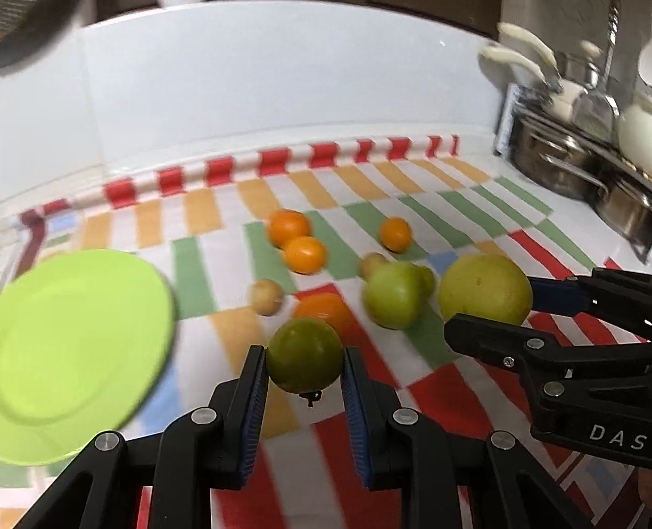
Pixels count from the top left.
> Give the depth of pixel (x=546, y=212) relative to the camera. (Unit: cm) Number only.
40.2
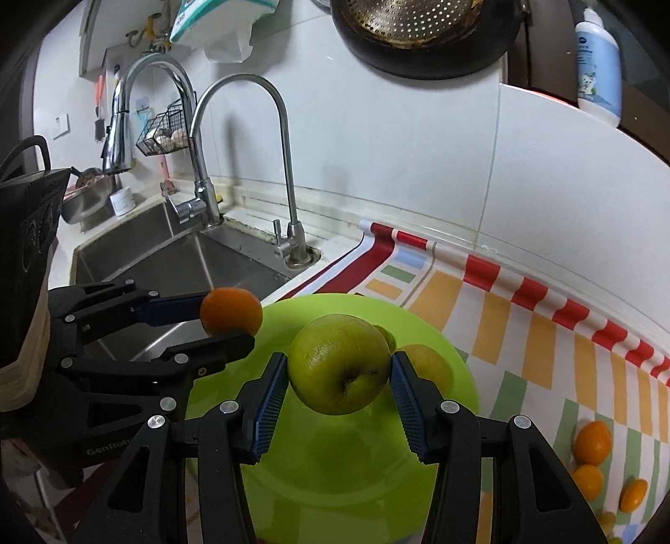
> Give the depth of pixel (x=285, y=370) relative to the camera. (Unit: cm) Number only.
11.0
